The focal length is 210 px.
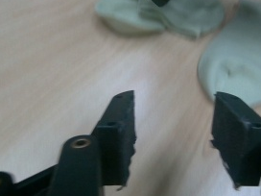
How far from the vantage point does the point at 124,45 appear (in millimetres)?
202

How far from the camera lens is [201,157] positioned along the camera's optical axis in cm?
13.5

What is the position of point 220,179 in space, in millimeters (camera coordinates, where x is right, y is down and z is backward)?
(57, 52, -126)

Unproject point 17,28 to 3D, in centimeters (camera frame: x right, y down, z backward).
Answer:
(-10.8, -6.7, -21.6)

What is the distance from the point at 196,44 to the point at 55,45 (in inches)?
5.30

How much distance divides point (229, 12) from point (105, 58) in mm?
166

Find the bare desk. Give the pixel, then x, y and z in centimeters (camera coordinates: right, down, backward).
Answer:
(24, 59), at (-9.0, -3.3, -19.1)

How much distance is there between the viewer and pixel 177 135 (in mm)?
145

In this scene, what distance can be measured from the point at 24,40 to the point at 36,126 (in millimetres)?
95

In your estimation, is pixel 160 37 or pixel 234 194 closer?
pixel 234 194

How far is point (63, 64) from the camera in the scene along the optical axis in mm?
187

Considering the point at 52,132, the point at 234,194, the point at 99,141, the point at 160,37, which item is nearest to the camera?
the point at 99,141

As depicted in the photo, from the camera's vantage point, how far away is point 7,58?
0.628 ft

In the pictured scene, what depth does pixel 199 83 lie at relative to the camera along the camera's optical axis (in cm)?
17.3

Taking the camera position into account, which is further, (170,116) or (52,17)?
(52,17)

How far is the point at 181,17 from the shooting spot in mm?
229

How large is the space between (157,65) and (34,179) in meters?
0.141

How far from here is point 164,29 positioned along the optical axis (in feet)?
0.715
